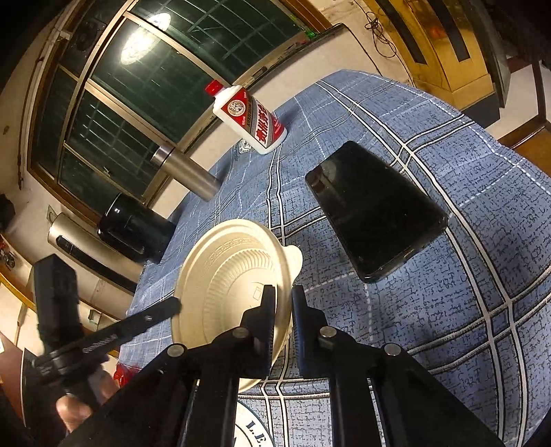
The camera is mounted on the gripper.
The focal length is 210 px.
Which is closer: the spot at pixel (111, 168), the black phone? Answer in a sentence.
Looking at the spot at pixel (111, 168) and the black phone, the camera sits closer to the black phone.
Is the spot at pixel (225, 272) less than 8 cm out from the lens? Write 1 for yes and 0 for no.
0
